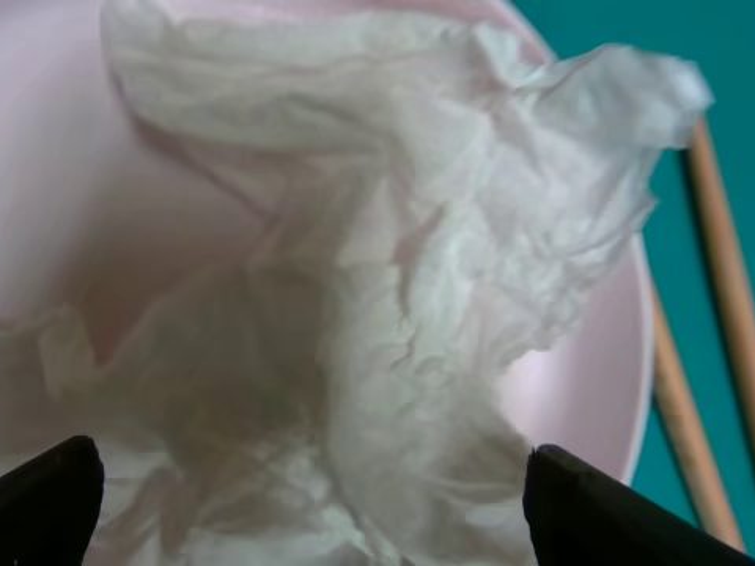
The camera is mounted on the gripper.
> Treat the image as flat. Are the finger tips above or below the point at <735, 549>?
above
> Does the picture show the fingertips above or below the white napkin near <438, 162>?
below
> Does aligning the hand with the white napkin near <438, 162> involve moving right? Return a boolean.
true
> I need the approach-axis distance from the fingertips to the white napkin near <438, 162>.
around 1.4 in
